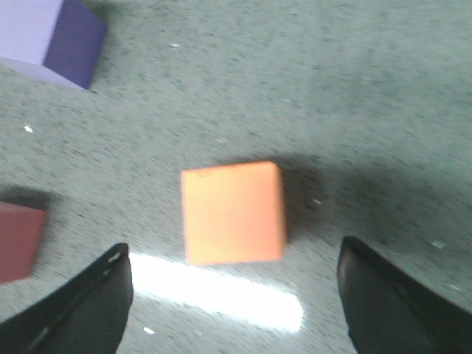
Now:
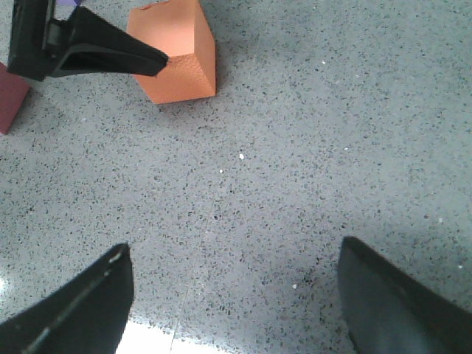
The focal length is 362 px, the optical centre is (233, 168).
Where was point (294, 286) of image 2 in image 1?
out of view
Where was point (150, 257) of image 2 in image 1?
out of view
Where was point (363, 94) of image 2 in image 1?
out of view
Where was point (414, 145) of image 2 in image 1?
out of view
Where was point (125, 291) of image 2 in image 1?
on the gripper
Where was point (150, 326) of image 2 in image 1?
out of view
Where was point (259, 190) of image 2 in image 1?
out of view
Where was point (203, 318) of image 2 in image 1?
out of view
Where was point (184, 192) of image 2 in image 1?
out of view
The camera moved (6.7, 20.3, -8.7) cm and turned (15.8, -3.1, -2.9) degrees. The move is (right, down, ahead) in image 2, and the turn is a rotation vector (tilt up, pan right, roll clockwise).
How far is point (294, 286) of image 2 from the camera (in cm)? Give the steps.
In image 1: out of view, so can't triangulate
Depth by eye ≈ 25.6 cm
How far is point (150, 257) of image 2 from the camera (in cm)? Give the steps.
In image 1: out of view, so can't triangulate
Depth by eye ≈ 28.7 cm
